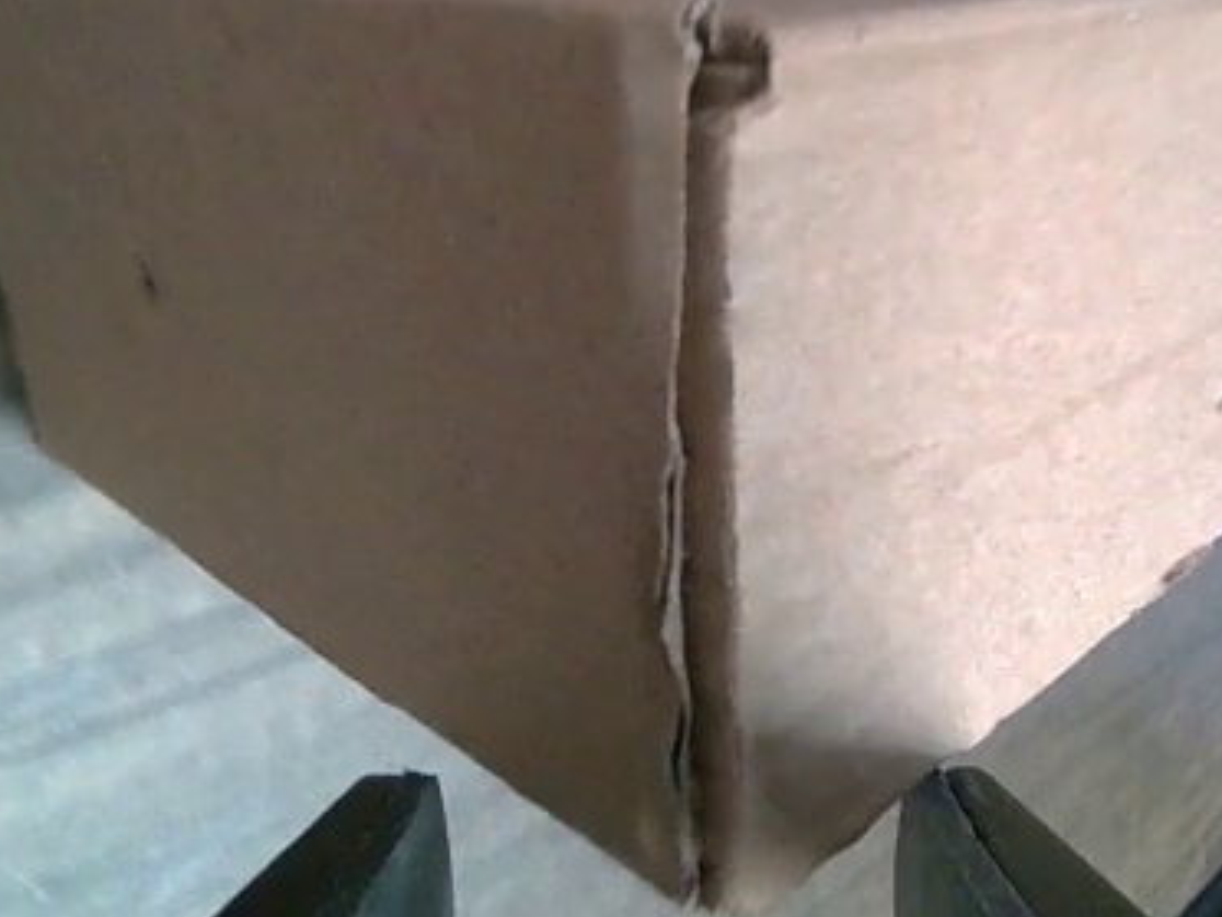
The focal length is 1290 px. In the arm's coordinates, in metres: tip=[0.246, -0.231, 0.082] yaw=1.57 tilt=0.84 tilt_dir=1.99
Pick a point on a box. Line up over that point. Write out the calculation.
Box: pixel (701, 346)
Going straight down, the gripper lands at: (208, 627)
Offset right in the image ≈ -0.019 m (measured parallel to the ground, though from here the point appears right of the landing spot)
Offset up in the image ≈ 0.040 m
Image right, in the arm's axes = (cos(yaw), sin(yaw)) = (cos(1.57), sin(1.57)) = (0.001, 1.000)
Image up, in the arm's axes = (-sin(yaw), cos(yaw)) = (-1.000, 0.001)
Move = offset right × image right + offset up × image up = -0.019 × (0.001, 1.000) + 0.040 × (-1.000, 0.001) = (-0.040, -0.019) m
Target = tip + move = (0.246, -0.231) + (-0.040, -0.019) = (0.206, -0.250) m
Length of the move = √((-0.040)² + (-0.019)²) = 0.044 m
Lined up already (within 0.02 m)? 0.044 ≥ 0.02, so no
